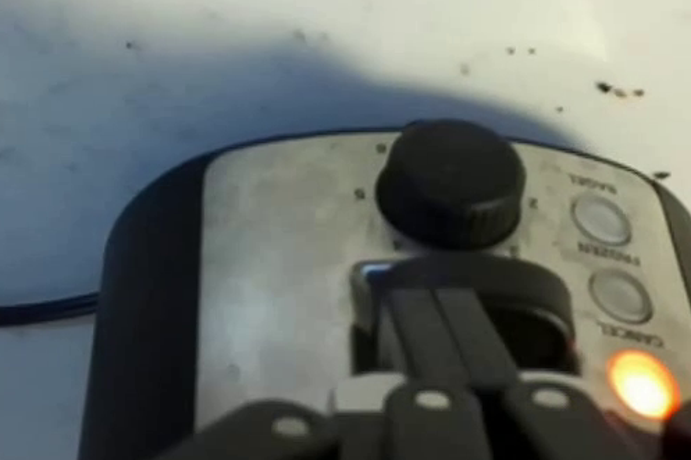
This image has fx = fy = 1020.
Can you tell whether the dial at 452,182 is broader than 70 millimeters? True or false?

False

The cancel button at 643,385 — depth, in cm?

18.4 centimeters.

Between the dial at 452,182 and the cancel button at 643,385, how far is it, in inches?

Somewhere around 2.0 inches.

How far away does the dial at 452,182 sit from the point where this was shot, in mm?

Around 192 millimeters.

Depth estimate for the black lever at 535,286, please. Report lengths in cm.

I'd say 19.0 centimeters.

